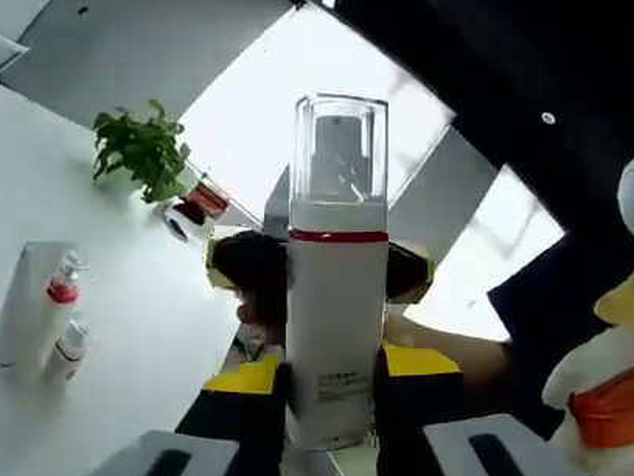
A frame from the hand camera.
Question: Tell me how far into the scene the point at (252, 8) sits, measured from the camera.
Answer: Its depth is about 93.6 in.

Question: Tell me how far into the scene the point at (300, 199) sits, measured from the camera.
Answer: Its depth is about 3.8 in.

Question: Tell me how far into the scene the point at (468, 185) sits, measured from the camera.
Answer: Its depth is about 106.3 in.

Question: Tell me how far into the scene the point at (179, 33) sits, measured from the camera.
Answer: Its depth is about 90.2 in.

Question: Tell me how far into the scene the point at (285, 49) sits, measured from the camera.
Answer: Its depth is about 97.6 in.

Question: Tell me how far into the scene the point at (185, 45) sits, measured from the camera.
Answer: Its depth is about 91.2 in.

